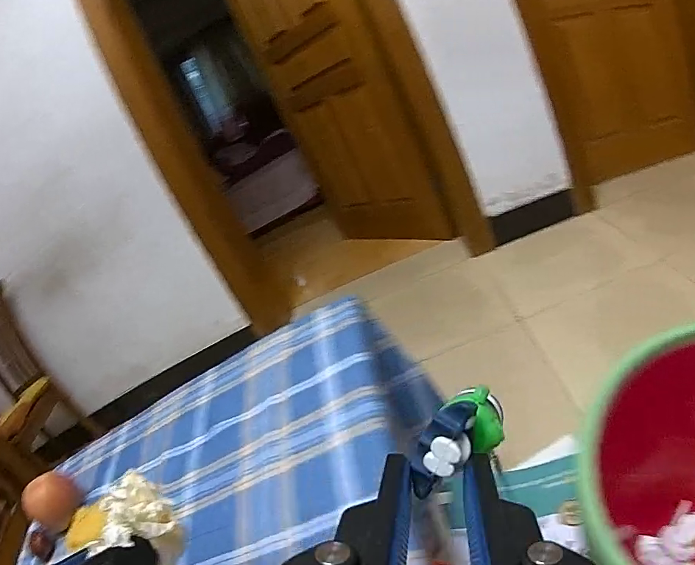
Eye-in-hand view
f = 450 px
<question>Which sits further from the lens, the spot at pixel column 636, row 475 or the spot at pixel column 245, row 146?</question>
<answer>the spot at pixel column 245, row 146</answer>
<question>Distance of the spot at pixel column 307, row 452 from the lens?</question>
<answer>31 cm</answer>
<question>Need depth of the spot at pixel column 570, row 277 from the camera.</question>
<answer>127 cm</answer>
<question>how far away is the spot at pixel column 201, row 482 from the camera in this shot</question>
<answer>35 cm</answer>
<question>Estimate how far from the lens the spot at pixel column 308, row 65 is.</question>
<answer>186 cm</answer>
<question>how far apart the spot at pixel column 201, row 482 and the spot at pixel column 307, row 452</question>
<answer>11 cm</answer>
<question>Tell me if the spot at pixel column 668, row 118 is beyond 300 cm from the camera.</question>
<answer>no</answer>
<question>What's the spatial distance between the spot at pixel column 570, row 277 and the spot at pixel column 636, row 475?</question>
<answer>110 cm</answer>
